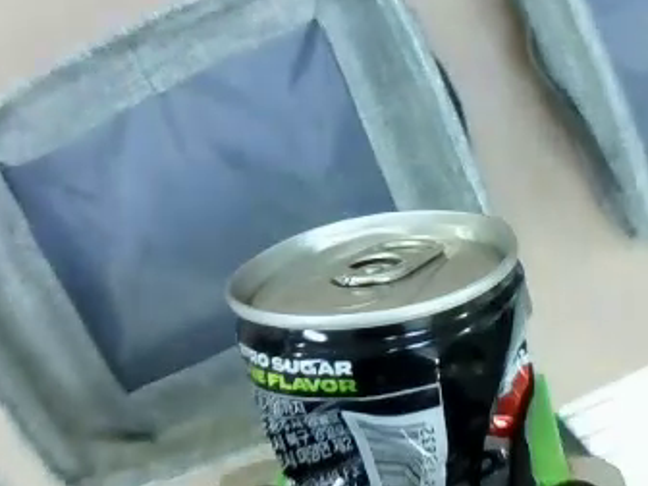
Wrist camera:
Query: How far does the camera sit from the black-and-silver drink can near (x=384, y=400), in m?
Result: 0.107 m
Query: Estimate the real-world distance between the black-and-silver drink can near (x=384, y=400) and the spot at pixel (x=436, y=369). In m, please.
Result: 0.009 m
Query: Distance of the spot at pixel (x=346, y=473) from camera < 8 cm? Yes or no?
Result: No
